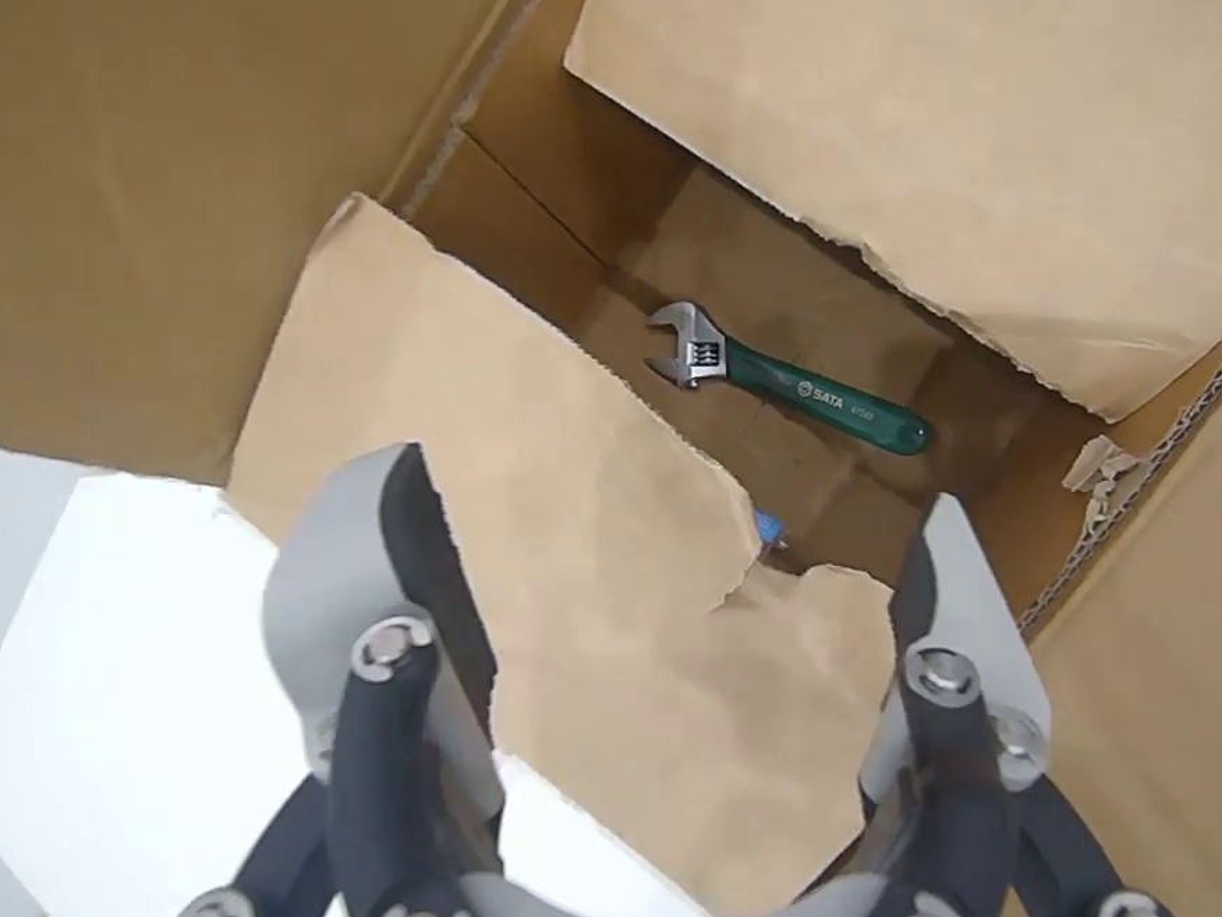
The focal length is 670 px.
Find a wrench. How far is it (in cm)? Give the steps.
Position in the image: (707, 351)
Endpoints: (677, 340), (908, 455)
Span in pixels = √((908 - 677)² + (455 - 340)²) = 258 px
True span ≈ 13.3 cm
Distance from the camera = focal length · true span / span in pixels = 670 · 13.3 / 258 = 34.5 cm
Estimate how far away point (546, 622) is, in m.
0.203
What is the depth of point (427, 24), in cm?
18.8
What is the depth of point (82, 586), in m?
0.447
